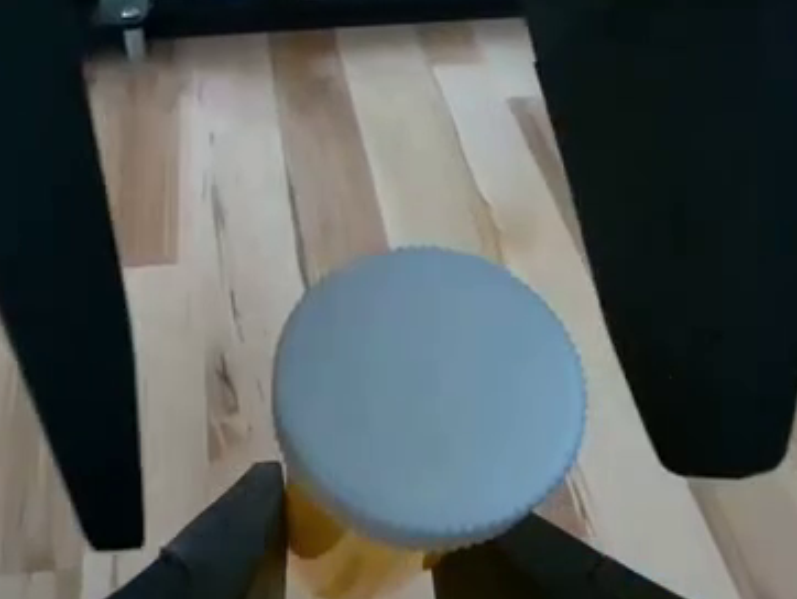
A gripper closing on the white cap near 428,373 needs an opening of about 2.8 centimetres.
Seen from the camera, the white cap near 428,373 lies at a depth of 6.5 centimetres.
